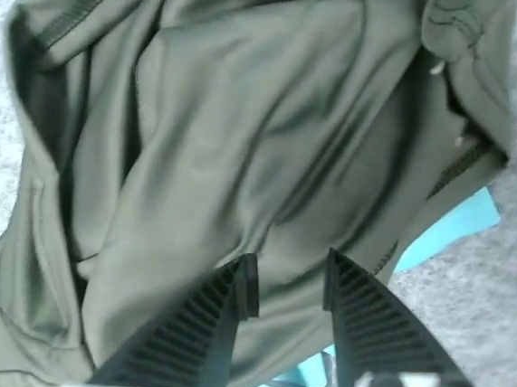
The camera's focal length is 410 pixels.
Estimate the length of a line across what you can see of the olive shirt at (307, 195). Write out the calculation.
Actual span ≈ 18.6 cm
Edge pixels: (17, 195), (468, 195)
Span in pixels = 468 - 17 = 451 px
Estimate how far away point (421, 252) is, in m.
0.181
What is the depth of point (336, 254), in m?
0.127
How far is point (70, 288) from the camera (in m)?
0.146
